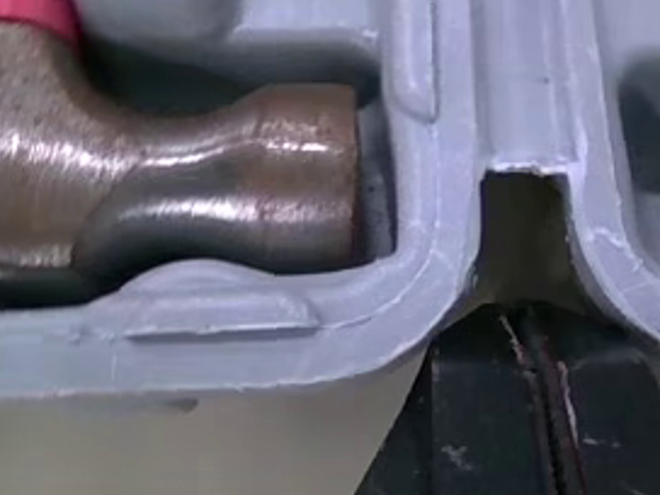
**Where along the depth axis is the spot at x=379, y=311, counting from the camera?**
8.0 centimeters or so.

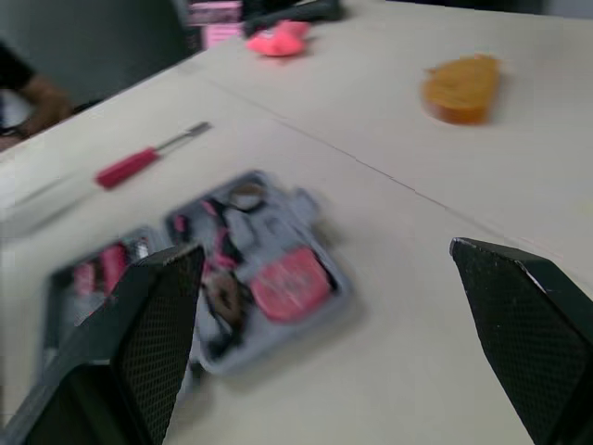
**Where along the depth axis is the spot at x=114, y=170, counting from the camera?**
48.3 centimeters or so.

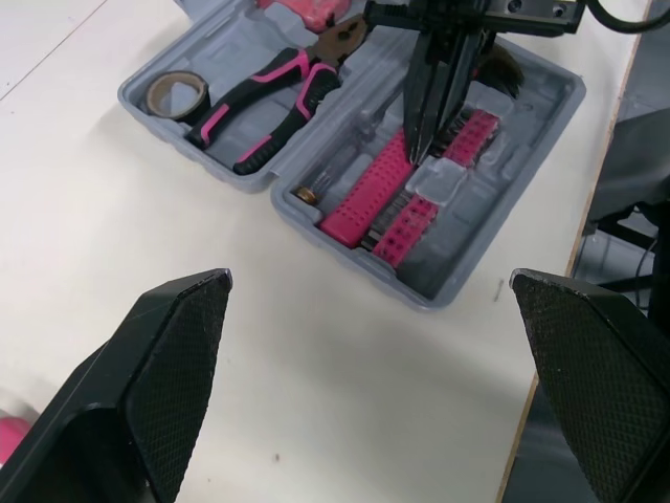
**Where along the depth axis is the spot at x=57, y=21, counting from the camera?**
31.9 centimeters or so.

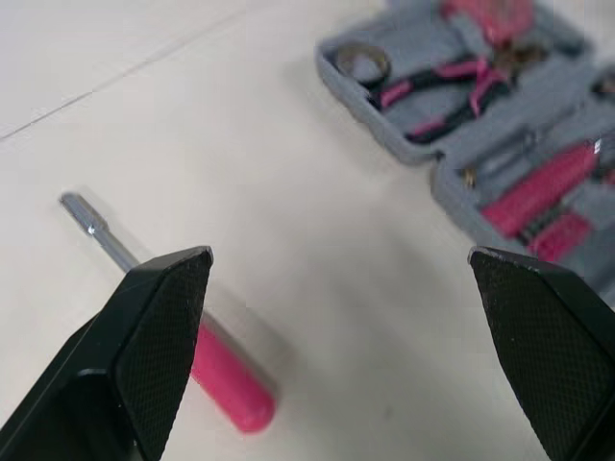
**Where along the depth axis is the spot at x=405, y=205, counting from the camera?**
24.2 centimeters or so.

